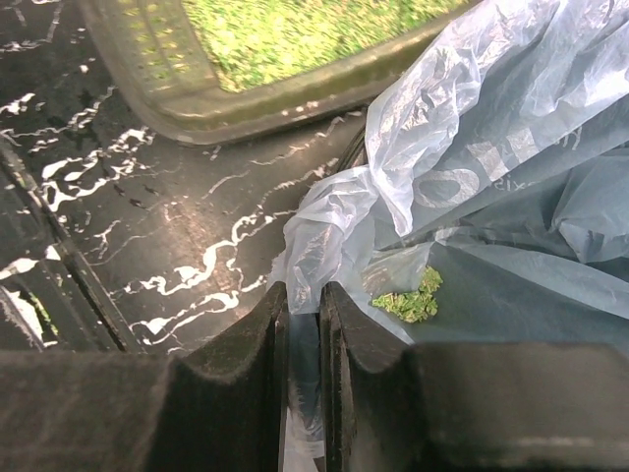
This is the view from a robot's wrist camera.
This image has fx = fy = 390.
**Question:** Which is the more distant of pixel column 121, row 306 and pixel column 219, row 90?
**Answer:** pixel column 121, row 306

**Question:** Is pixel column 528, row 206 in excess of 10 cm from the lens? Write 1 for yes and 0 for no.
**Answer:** 1

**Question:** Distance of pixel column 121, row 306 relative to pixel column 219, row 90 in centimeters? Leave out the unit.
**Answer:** 23.4

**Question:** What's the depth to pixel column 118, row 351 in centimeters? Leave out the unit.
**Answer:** 38.7

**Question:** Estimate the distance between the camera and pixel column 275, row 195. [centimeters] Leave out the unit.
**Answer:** 38.4

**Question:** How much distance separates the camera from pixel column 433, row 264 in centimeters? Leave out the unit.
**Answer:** 37.8

